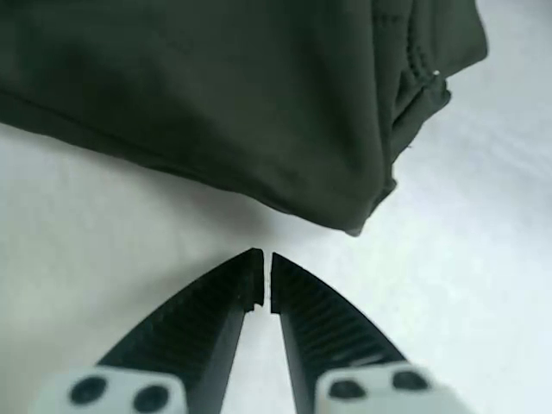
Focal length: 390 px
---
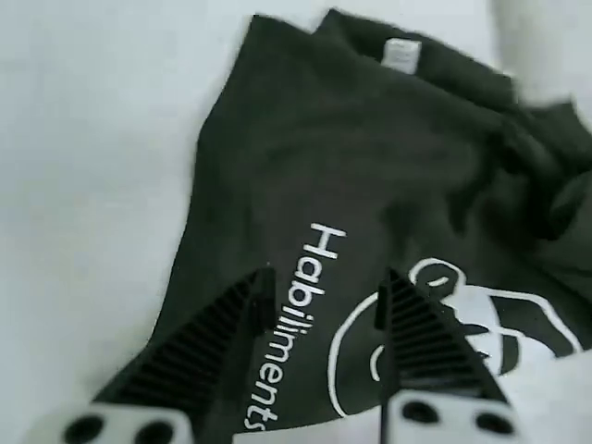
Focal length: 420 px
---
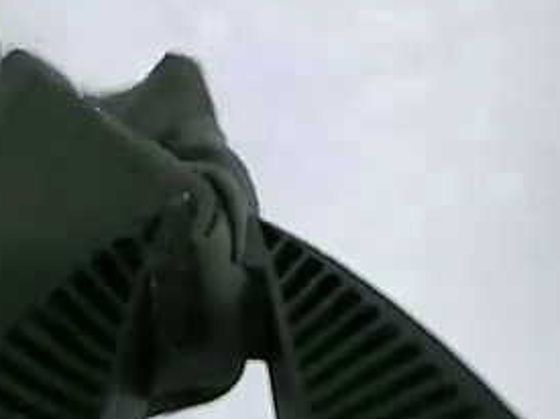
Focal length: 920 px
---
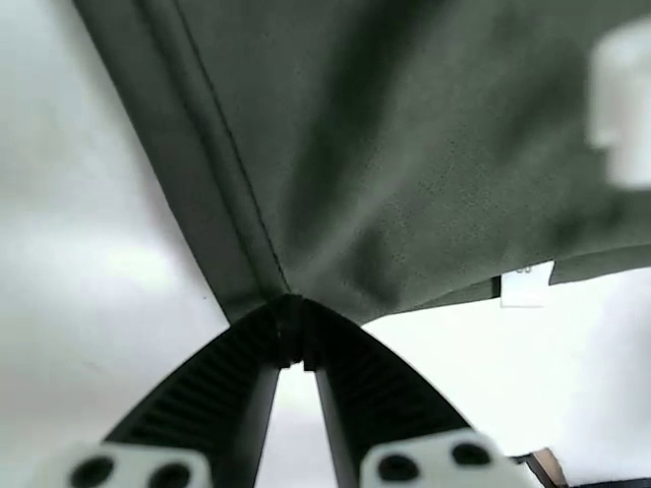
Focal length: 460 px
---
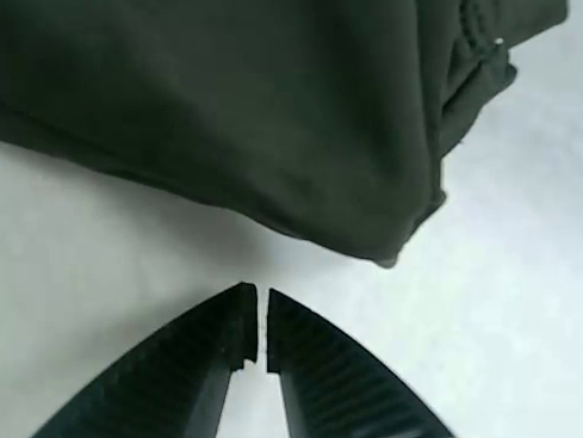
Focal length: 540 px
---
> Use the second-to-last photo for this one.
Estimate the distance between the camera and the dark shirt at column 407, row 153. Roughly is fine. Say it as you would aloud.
twelve centimetres
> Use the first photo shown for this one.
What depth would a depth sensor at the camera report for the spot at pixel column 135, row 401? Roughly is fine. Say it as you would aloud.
seven centimetres
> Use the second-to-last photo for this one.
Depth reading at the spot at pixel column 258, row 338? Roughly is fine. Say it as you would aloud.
eleven centimetres
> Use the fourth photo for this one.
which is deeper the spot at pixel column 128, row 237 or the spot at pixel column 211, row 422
the spot at pixel column 128, row 237
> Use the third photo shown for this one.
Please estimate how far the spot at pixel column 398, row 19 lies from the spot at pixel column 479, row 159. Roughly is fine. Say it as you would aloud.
five centimetres
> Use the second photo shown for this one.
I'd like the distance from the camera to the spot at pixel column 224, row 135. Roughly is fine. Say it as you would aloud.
twenty-four centimetres
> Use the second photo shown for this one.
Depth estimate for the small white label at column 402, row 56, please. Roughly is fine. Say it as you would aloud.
twenty-two centimetres
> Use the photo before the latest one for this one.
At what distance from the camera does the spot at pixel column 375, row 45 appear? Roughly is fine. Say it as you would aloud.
eleven centimetres
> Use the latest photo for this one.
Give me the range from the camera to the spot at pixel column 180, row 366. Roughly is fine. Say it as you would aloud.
ten centimetres
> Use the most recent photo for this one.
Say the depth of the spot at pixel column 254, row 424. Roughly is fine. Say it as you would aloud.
thirteen centimetres
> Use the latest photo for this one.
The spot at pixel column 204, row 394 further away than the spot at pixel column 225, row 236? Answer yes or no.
no
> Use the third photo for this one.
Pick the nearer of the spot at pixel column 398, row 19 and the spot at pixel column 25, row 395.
the spot at pixel column 25, row 395
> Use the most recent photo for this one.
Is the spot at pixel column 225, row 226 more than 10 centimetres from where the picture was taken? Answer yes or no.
yes
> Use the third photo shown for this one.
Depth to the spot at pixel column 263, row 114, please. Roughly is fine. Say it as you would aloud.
twenty-eight centimetres
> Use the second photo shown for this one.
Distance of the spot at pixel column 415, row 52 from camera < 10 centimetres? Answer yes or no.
no
